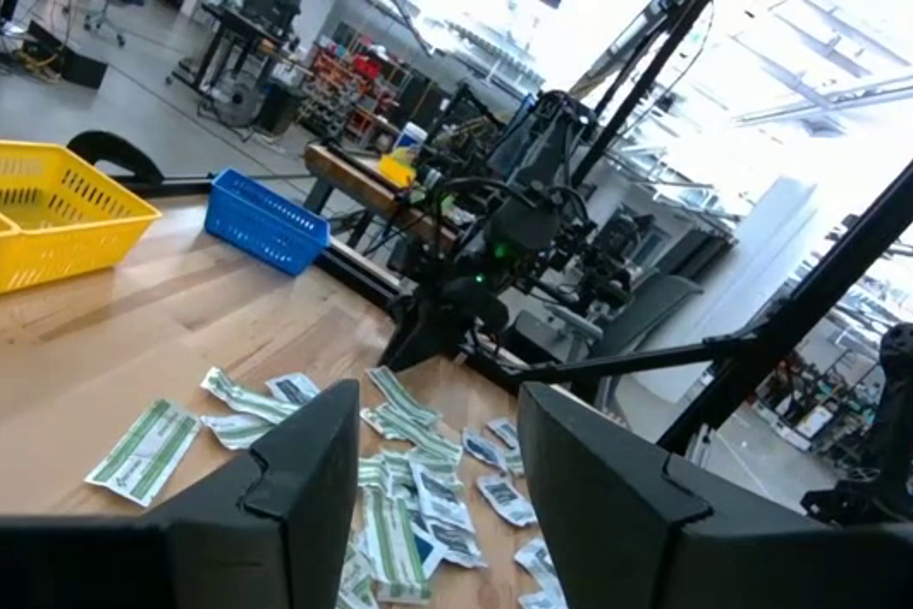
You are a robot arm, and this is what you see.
Which direction, left or right, would the white packet seen at [509, 501] need to go to end up on the other side of the pale green-striped strip packet seen at [134, 470] as seen by the camera?
Answer:
Left.
To crop this photo so the pale green-striped strip packet seen at [134, 470] is cut out but the white packet seen at [509, 501] stays in, which side should be trimmed: left or right?
Answer:
Left.
